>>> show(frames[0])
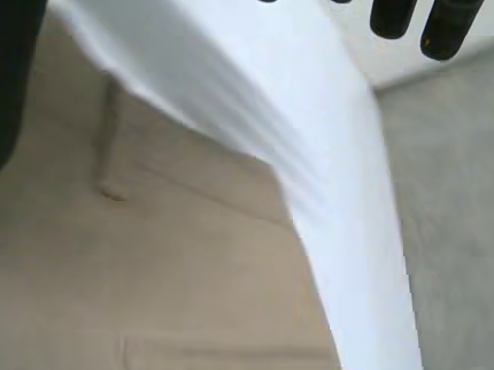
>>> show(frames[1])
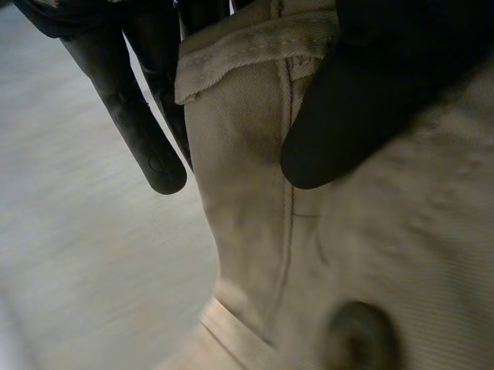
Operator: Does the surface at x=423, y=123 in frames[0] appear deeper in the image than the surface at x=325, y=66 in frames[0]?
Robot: yes
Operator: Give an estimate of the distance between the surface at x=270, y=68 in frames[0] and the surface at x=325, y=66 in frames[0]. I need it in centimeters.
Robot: 19.9
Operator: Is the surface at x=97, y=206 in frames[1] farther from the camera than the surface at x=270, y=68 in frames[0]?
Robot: yes
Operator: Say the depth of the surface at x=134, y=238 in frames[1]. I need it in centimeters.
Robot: 62.8
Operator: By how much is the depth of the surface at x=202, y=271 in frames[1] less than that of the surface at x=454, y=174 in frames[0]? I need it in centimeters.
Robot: 12.5
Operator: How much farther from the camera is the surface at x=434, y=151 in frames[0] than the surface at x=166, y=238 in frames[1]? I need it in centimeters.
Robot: 13.3
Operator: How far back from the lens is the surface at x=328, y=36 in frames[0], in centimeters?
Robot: 70.4
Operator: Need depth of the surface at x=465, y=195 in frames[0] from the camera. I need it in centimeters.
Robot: 68.5
